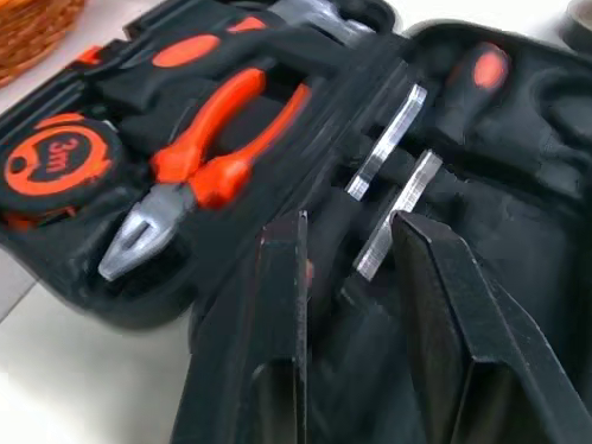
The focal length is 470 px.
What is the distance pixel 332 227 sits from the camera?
185mm

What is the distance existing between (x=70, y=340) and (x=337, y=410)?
10.3 centimetres

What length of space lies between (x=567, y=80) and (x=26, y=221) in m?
0.264

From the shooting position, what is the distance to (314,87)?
0.231 m

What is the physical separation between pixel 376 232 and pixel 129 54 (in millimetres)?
165

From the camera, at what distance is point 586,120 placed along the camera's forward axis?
0.220 meters

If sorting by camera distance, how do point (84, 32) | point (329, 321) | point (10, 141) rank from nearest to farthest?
point (329, 321) → point (10, 141) → point (84, 32)

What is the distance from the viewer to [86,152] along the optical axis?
0.206 metres

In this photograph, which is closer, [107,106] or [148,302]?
[148,302]

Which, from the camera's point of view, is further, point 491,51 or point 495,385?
point 491,51

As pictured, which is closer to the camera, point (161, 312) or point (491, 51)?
point (161, 312)

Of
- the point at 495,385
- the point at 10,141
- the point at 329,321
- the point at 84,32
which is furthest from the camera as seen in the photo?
the point at 84,32

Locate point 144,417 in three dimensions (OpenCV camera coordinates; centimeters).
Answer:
(-5.2, 6.7, 16.3)

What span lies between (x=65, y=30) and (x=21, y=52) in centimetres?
3.2

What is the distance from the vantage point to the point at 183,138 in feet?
0.689

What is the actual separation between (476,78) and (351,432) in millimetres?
179

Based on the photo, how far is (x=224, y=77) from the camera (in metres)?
0.238

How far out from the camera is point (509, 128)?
0.214m

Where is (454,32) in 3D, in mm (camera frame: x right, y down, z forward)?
(91, -108, 258)

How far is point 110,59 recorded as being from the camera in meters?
0.244

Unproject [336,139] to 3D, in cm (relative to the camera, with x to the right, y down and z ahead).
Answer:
(1.8, -3.7, 20.9)

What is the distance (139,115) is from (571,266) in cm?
20.2

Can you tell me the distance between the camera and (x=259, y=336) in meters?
0.062
